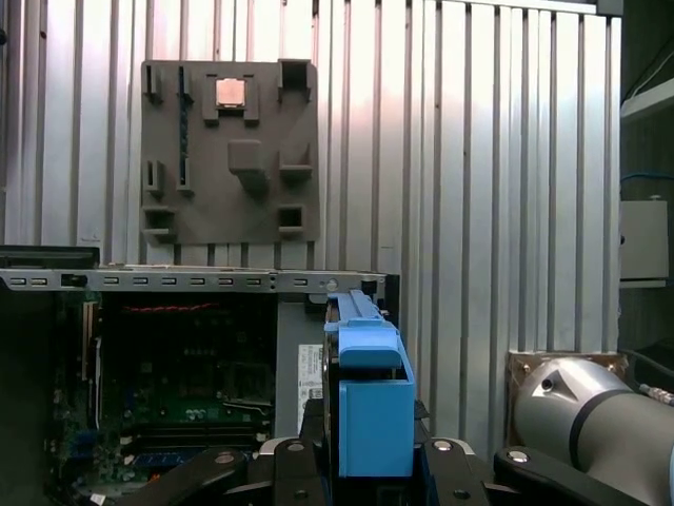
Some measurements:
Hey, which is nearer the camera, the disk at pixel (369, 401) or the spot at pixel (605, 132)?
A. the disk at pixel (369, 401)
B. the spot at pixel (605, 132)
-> A
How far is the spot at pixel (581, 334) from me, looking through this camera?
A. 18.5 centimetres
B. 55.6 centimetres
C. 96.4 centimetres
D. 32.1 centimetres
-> B
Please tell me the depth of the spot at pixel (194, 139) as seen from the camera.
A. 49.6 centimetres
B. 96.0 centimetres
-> A
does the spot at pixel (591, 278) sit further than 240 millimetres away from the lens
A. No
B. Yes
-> B
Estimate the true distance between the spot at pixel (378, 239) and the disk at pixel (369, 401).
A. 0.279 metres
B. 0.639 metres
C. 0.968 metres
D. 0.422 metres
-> D
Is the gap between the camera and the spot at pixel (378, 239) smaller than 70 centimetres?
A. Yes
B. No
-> A
